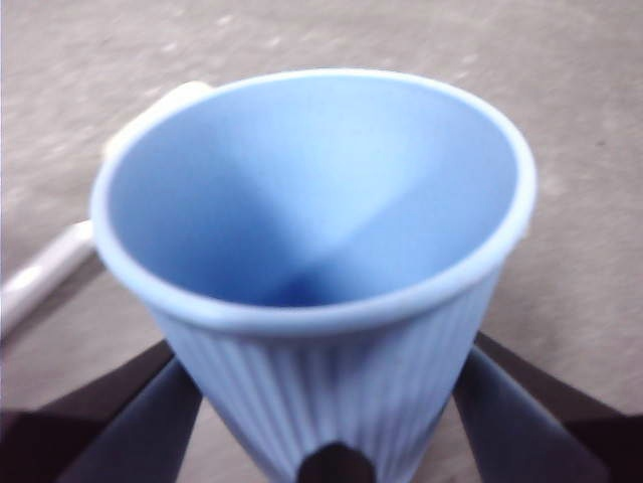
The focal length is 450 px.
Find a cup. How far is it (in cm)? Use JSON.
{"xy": [313, 226], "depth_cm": 13.0}
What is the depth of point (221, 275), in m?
0.120
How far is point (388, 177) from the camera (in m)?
0.115
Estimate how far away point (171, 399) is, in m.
0.099
